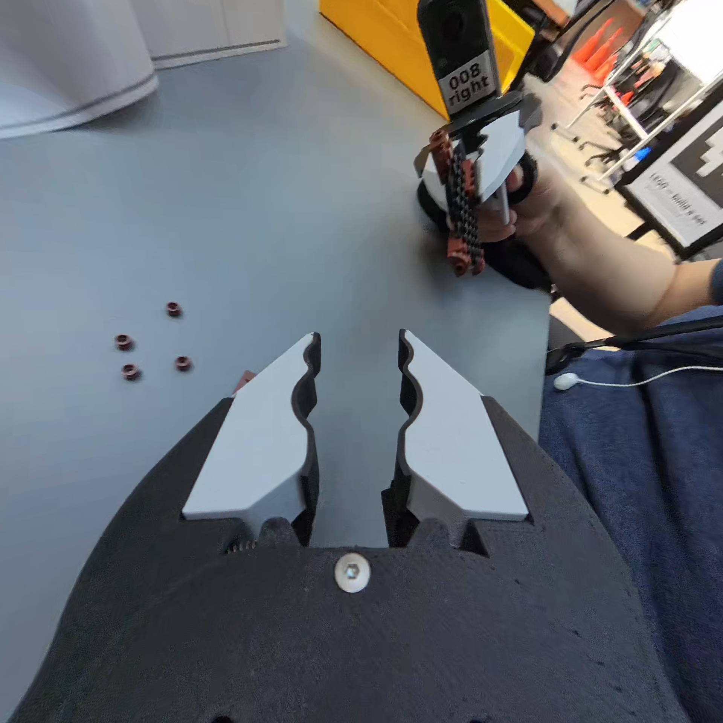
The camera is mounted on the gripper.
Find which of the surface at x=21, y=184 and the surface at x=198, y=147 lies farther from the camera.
The surface at x=198, y=147.
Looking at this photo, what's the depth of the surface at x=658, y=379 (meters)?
0.234 m.
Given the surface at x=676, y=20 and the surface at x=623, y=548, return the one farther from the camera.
The surface at x=676, y=20.
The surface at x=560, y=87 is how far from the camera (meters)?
4.176 m.
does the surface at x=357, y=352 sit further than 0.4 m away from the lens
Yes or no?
No.
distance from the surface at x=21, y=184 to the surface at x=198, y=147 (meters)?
0.115 m.
